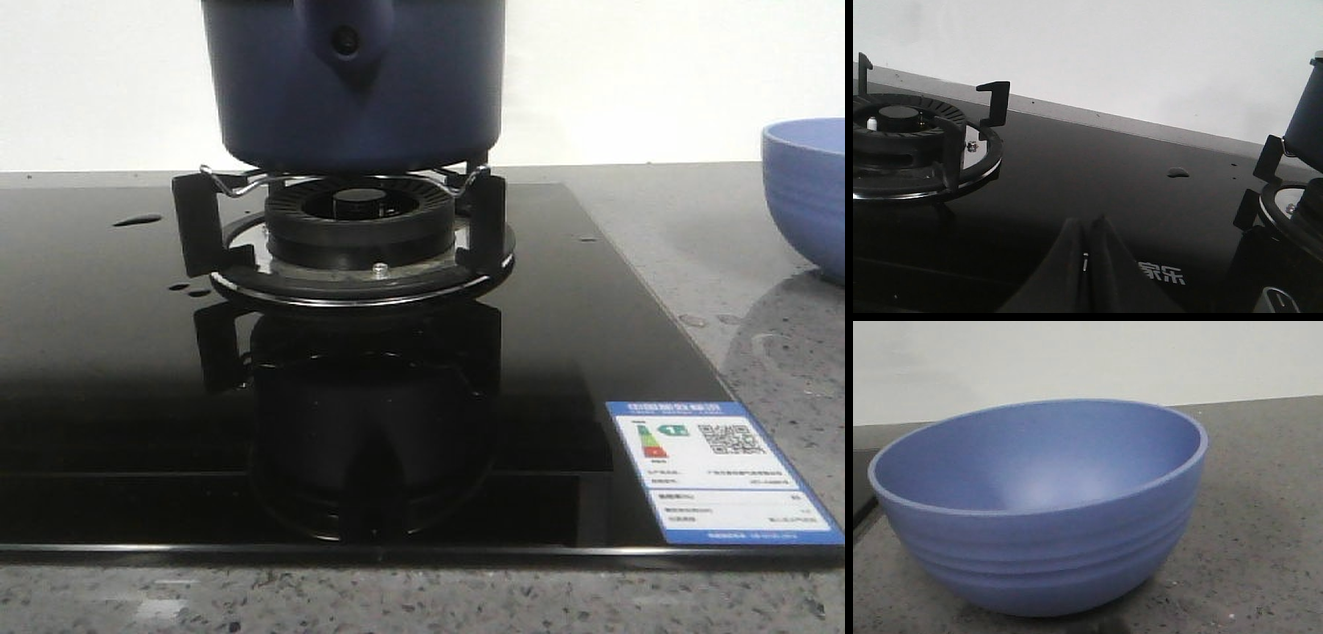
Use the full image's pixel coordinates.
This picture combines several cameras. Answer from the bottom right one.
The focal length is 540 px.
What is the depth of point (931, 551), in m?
0.197
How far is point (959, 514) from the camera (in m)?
0.178
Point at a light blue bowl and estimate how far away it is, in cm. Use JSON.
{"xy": [1037, 498], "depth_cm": 31.9}
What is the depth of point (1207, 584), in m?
0.264
